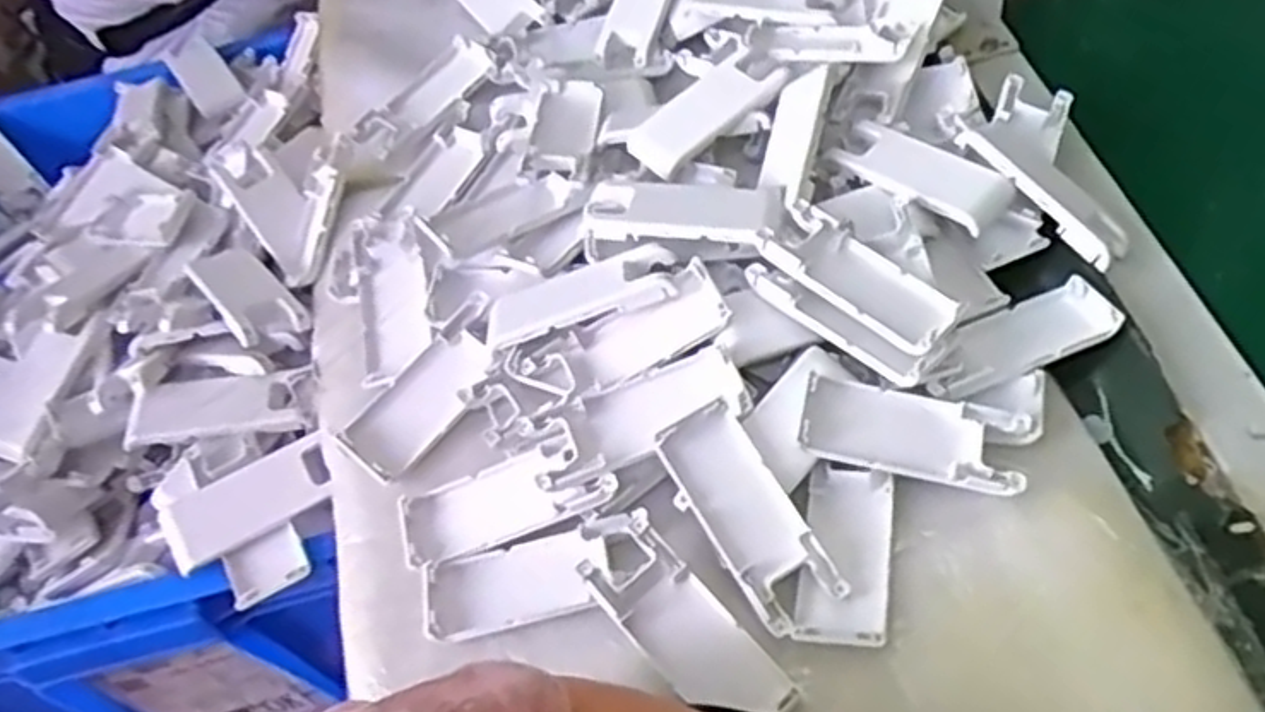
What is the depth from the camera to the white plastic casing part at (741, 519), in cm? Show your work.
Opposite edges: (662, 437), (792, 634)
True span across the line of sight ≈ 10.5 cm
Span in the image = √((792 − 662)² + (634 − 437)²) = 236 px
Focal length ≈ 980 px
Distance = focal length × true span / span in the image = 980 × 10.5 / 236 = 43.6 cm
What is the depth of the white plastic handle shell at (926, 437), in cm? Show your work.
Opposite edges: (800, 430), (1026, 479)
True span across the line of sight ≈ 10.7 cm
Span in the image = √((1026 − 800)² + (479 − 430)²) = 231 px
Distance = focal length × true span / span in the image = 980 × 10.7 / 231 = 45.4 cm
